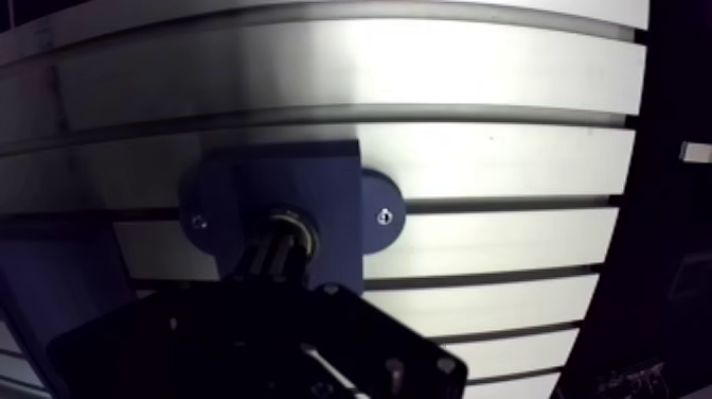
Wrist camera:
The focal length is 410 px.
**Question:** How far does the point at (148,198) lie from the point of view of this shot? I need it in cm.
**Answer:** roughly 20.7cm

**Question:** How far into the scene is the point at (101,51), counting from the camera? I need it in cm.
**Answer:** roughly 16.9cm

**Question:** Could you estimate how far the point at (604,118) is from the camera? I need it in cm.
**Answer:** roughly 19.5cm

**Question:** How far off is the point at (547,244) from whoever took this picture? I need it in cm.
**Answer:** roughly 22.3cm

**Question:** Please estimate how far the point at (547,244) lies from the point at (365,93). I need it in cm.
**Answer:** roughly 14.0cm

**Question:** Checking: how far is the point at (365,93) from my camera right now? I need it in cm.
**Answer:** roughly 18.4cm

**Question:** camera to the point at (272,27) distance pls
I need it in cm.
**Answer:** roughly 17.0cm

